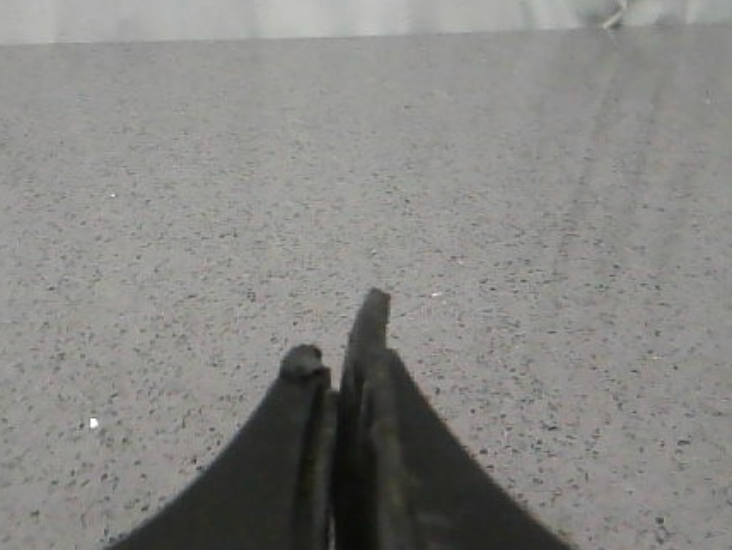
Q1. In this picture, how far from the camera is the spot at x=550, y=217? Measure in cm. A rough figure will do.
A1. 46 cm

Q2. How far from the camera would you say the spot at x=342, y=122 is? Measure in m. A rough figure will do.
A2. 0.58 m

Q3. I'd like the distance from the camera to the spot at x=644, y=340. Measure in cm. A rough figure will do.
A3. 36 cm

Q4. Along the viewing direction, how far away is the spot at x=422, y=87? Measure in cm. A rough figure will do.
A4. 64 cm

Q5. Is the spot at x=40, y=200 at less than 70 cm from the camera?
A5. yep

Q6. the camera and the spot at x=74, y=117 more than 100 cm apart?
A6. nope

